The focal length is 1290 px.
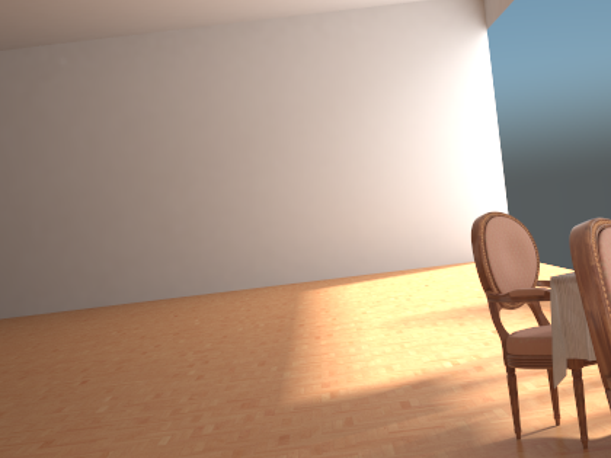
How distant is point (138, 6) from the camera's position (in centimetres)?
1713

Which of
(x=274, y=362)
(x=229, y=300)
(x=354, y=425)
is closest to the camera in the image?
(x=354, y=425)

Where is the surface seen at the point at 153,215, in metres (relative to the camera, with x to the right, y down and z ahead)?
(-2.29, -0.19, 19.54)

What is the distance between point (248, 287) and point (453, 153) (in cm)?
370

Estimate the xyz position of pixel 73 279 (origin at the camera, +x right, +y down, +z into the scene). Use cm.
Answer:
(-350, 77, 1957)

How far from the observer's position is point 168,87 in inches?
768

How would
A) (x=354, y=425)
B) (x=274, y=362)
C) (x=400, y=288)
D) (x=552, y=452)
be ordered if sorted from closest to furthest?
(x=552, y=452), (x=354, y=425), (x=274, y=362), (x=400, y=288)

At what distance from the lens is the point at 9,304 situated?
64.2ft

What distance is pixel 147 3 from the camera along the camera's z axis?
16999 millimetres

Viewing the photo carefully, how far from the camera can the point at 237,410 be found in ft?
22.9

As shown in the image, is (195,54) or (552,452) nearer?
(552,452)

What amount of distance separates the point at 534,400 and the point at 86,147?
14258 mm

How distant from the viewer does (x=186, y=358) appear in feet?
33.4

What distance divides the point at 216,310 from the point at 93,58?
5746mm

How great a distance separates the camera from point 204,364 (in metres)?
9.58

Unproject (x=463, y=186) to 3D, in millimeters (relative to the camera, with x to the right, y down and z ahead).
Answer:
(2392, -637, 19484)

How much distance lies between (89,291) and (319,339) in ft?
32.1

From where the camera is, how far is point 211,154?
1951cm

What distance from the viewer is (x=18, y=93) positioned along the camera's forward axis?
19.5m

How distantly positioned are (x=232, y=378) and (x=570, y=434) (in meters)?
3.63

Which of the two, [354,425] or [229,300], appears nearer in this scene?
[354,425]

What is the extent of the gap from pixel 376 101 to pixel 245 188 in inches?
93.5

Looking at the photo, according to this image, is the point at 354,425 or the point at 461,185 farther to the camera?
the point at 461,185
